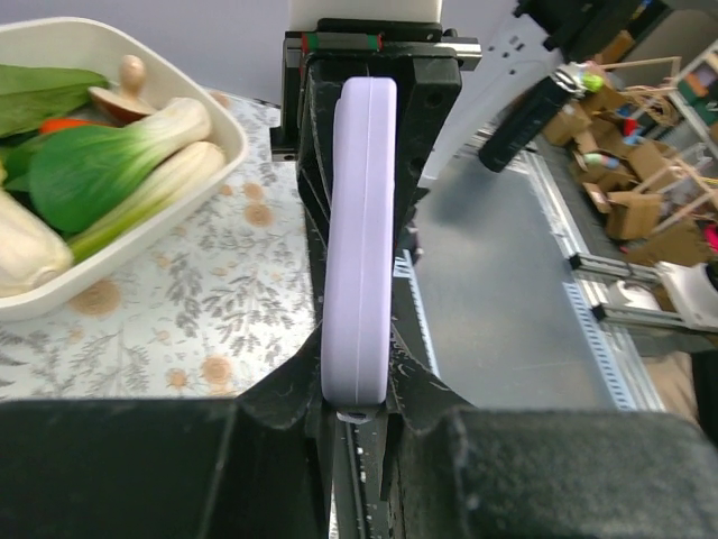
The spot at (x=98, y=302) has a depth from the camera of 43.4 centimetres.
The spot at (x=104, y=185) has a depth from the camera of 42.5 centimetres.
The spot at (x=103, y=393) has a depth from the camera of 39.3 centimetres.
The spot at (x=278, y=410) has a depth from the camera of 7.4 centimetres.
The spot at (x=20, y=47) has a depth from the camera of 47.4 centimetres.
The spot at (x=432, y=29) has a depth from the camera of 17.0 centimetres.
